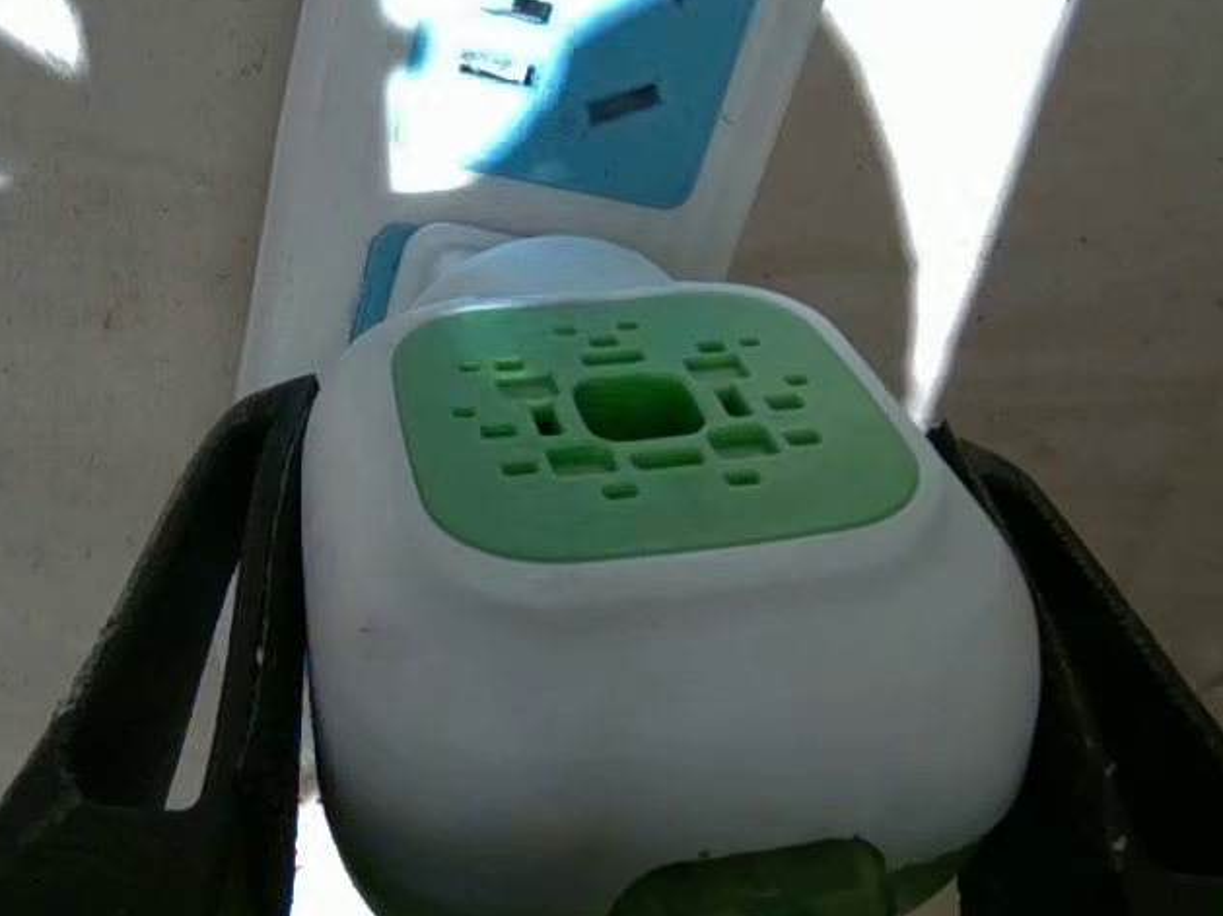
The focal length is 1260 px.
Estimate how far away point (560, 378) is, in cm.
9.7
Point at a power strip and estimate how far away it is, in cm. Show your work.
Position in the image: (551, 35)
Edges: (290, 77), (762, 168)
Size in pixels = sqrt((762 - 290)^2 + (168 - 77)^2) = 481 px
True size: about 6.5 cm
Depth = focal length * true size / size in pixels = 1260 * 6.5 / 481 = 17.0 cm
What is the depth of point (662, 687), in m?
0.077
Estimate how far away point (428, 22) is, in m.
0.154
